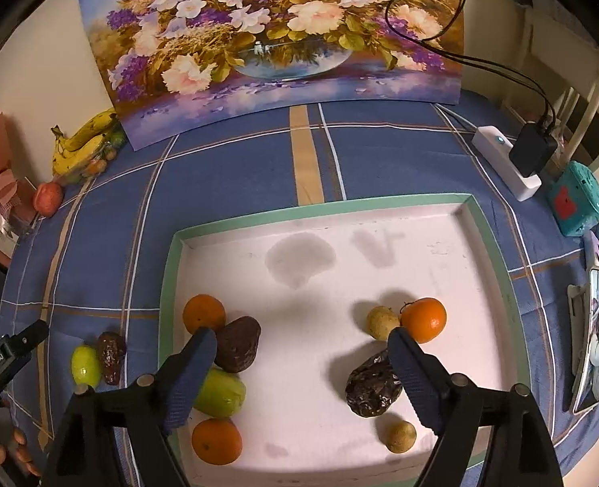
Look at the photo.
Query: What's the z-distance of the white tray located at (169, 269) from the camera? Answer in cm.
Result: 19.6 cm
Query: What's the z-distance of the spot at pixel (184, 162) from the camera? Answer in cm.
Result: 30.3 cm
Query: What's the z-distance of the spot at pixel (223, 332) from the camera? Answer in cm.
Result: 16.5 cm
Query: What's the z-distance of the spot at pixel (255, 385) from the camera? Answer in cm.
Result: 16.5 cm
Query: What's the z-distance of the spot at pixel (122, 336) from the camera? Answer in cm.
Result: 19.7 cm
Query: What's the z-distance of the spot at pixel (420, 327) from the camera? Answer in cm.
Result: 14.6 cm
